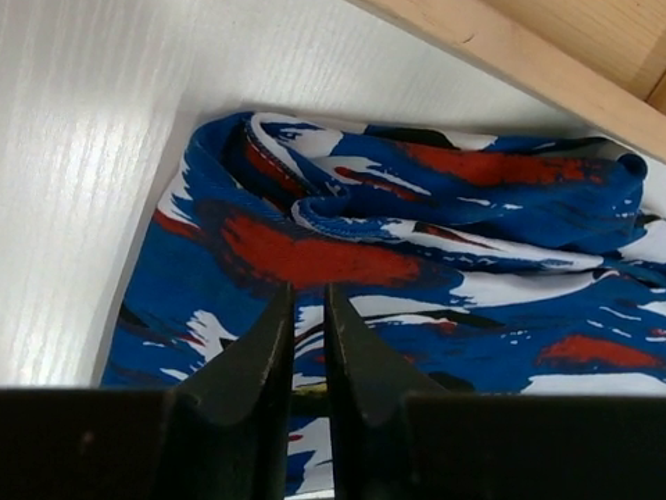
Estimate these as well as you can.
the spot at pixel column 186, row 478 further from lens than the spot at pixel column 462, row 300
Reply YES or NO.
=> NO.
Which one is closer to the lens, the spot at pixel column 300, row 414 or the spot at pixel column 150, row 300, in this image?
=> The spot at pixel column 150, row 300.
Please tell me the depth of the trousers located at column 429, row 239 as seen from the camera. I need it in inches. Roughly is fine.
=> 9in.
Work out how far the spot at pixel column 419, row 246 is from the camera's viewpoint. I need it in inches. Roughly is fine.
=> 9in.
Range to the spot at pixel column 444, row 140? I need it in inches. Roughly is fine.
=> 10in.
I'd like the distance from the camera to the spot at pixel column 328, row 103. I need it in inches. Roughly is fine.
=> 9in.
